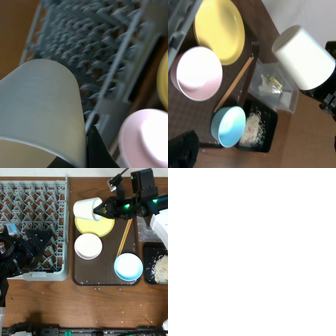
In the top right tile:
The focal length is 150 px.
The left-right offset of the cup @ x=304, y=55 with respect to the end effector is 0.06 m to the right.
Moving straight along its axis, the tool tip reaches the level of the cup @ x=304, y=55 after 0.15 m.
